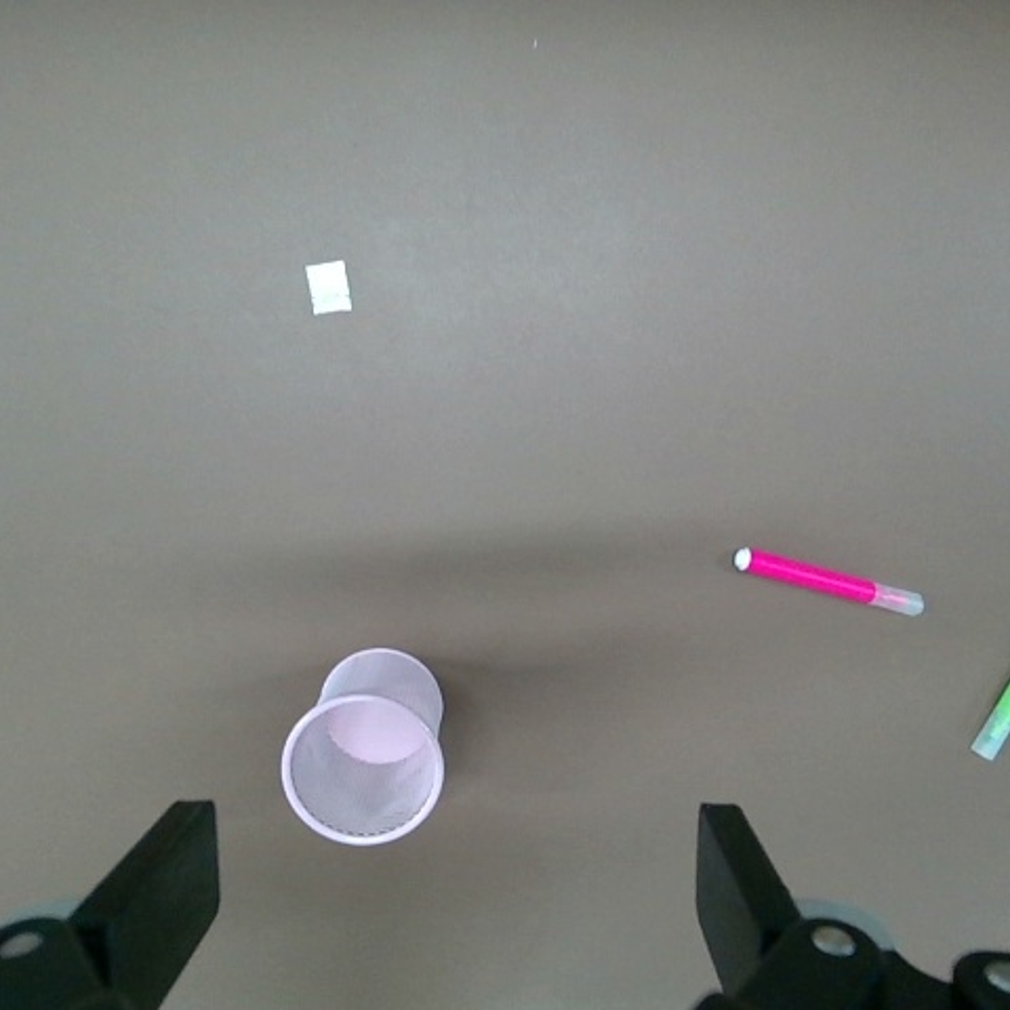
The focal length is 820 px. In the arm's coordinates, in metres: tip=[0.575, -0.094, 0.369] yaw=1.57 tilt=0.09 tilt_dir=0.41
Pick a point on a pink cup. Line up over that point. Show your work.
Pink cup: pixel (362, 750)
Where the gripper would land: (474, 512)
Error right in the image ≈ -0.078 m
Error up in the image ≈ -0.155 m
Image right, in the arm's axes = (cos(yaw), sin(yaw)) = (cos(1.57), sin(1.57)) = (0.001, 1.000)
Image up, in the arm's axes = (-sin(yaw), cos(yaw)) = (-1.000, 0.001)
Move = error right · image right + error up · image up = -0.078 · (0.001, 1.000) + (-0.155) · (-1.000, 0.001) = (0.155, -0.078) m
New position = tip + move = (0.575, -0.094) + (0.155, -0.078) = (0.730, -0.172) m
Distance to move = √(0.155² + (-0.078)²) = 0.174 m
Lined up before moving (within 0.02 m)? 0.174 ≥ 0.02, so no
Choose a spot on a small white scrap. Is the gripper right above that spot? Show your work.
Small white scrap: pixel (329, 289)
Where the gripper would land: (474, 512)
Error right in the image ≈ -0.086 m
Error up in the image ≈ 0.143 m
Image right, in the arm's axes = (cos(yaw), sin(yaw)) = (cos(1.57), sin(1.57)) = (0.001, 1.000)
Image up, in the arm's axes = (-sin(yaw), cos(yaw)) = (-1.000, 0.001)
Move = error right · image right + error up · image up = -0.086 · (0.001, 1.000) + 0.143 · (-1.000, 0.001) = (-0.143, -0.086) m
New position = tip + move = (0.575, -0.094) + (-0.143, -0.086) = (0.432, -0.180) m
Distance to move = √((-0.143)² + (-0.086)²) = 0.167 m
Lined up (within 0.02 m)? 0.167 ≥ 0.02, so no
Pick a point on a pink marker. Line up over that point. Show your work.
Pink marker: pixel (830, 579)
Where the gripper would land: (474, 512)
Error right in the image ≈ 0.234 m
Error up in the image ≈ -0.049 m
Image right, in the arm's axes = (cos(yaw), sin(yaw)) = (cos(1.57), sin(1.57)) = (0.001, 1.000)
Image up, in the arm's axes = (-sin(yaw), cos(yaw)) = (-1.000, 0.001)
Move = error right · image right + error up · image up = 0.234 · (0.001, 1.000) + (-0.049) · (-1.000, 0.001) = (0.049, 0.234) m
New position = tip + move = (0.575, -0.094) + (0.049, 0.234) = (0.624, 0.140) m
Distance to move = √(0.049² + 0.234²) = 0.239 m
Lined up before moving (within 0.02 m)? 0.239 ≥ 0.02, so no
